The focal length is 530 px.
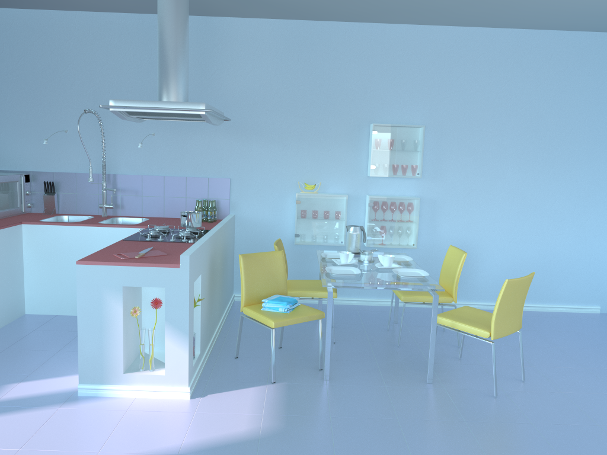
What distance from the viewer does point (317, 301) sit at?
4841 millimetres

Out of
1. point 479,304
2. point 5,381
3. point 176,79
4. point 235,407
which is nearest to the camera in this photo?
point 235,407

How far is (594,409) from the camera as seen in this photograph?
116 inches

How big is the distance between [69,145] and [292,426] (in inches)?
131

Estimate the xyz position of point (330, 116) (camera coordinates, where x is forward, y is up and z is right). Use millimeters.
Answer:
(4626, 978, 237)

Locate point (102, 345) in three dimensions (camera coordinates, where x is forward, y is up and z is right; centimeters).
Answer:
(285, -64, -109)

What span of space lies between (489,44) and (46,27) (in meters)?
3.82

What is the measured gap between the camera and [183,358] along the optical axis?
2865 millimetres

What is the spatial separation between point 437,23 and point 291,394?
130 inches

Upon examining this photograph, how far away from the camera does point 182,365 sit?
2.87 metres

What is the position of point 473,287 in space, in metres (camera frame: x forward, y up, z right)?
(4.84, -0.55, 1.57)

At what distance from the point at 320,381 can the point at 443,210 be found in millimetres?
2230

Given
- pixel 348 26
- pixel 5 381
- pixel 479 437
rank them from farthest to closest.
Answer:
pixel 348 26 > pixel 5 381 > pixel 479 437

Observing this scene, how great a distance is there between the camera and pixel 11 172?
467 cm

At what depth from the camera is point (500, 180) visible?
471 centimetres

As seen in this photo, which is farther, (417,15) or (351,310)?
(351,310)

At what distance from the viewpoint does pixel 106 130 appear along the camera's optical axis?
463 cm

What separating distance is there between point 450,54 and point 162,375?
3.52 meters

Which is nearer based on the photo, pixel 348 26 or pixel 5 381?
pixel 5 381

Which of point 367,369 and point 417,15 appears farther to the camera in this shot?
point 417,15

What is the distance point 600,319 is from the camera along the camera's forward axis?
4.68m

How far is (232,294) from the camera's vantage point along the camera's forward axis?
4.73 metres

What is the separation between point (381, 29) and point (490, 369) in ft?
9.55
